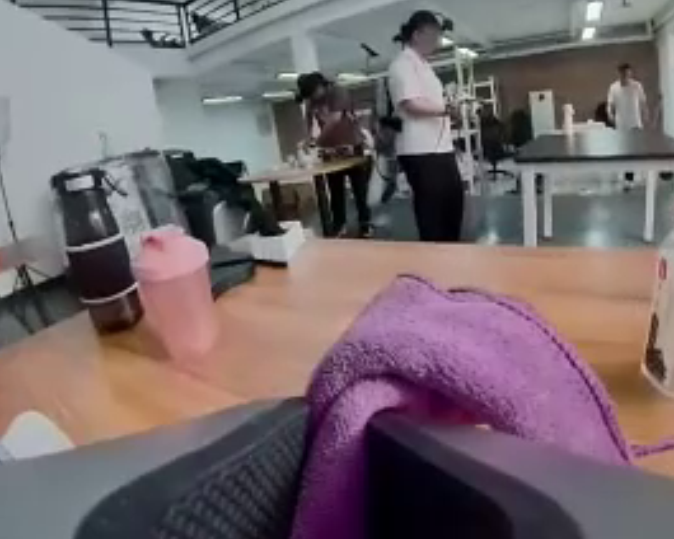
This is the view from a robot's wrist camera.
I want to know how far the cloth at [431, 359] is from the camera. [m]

0.109

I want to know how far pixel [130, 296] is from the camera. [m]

0.564

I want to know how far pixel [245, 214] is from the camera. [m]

3.049

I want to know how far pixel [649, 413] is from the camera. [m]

0.262

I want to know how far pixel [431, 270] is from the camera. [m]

0.611

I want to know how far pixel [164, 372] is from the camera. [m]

0.448

